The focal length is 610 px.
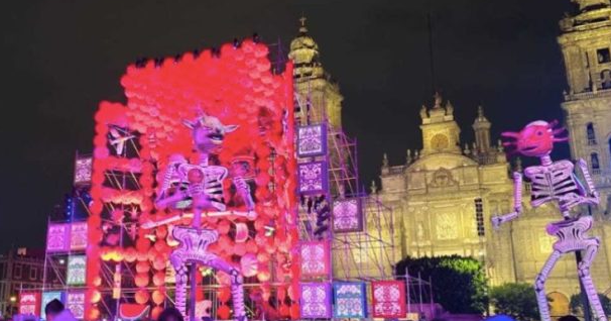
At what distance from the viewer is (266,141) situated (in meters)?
29.9

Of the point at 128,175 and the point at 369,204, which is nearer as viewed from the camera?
the point at 128,175

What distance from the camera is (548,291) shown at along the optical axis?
5133 centimetres

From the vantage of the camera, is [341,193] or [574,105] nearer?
[341,193]

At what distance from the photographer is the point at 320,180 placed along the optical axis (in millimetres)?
27842

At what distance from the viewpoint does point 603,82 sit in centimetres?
5366

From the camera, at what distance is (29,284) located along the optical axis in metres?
75.5

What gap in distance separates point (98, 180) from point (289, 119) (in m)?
10.4

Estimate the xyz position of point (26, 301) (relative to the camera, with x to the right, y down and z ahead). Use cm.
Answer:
(-1442, 729, 2991)

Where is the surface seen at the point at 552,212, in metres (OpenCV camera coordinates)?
(19.86, 4.25, 51.97)

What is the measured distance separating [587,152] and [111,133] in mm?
39181

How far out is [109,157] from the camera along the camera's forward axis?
3108 centimetres

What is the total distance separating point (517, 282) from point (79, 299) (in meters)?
35.3

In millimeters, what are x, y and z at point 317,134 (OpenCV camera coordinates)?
(498, -1214, 28989)

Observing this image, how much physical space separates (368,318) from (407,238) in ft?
92.1

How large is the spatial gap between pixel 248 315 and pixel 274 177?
8.22 metres

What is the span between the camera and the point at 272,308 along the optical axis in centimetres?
2979

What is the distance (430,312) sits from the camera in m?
32.8

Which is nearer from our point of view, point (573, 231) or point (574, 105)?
point (573, 231)

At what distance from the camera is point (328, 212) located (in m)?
28.6

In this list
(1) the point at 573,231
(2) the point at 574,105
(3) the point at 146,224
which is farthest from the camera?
(2) the point at 574,105

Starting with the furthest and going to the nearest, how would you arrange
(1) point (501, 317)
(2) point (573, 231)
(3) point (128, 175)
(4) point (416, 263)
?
(4) point (416, 263)
(3) point (128, 175)
(2) point (573, 231)
(1) point (501, 317)

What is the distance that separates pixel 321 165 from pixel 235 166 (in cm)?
395
